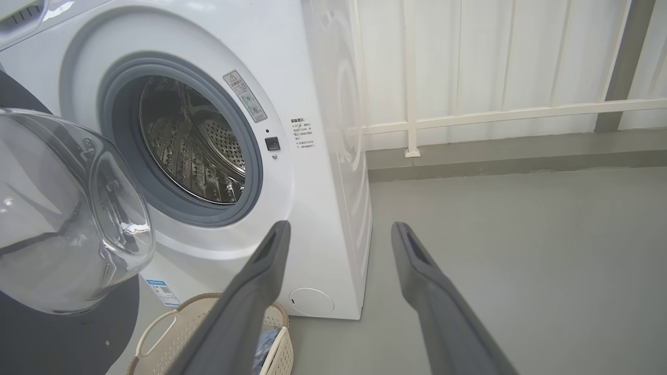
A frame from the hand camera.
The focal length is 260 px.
Using depth, how far is pixel x=608, y=340 from pixel x=527, y=150, in inches? Number only. 33.6
What's the distance between pixel x=584, y=139 and pixel x=287, y=93, in inches? Number only. 53.7
In three-dimensional space, how far apart are pixel x=317, y=59 and pixel x=523, y=274, in inches? Number only. 27.9
Is pixel x=584, y=139 or is pixel x=287, y=93 the farther one from the camera? pixel x=584, y=139
what depth is pixel x=527, y=150 at
Measure in inches. Number only. 42.9
Is the gap between the camera and pixel x=608, y=340 smaller than 34 in? True or false? true
What's the range from the camera to pixel x=332, y=263, in inches? Number only. 20.6
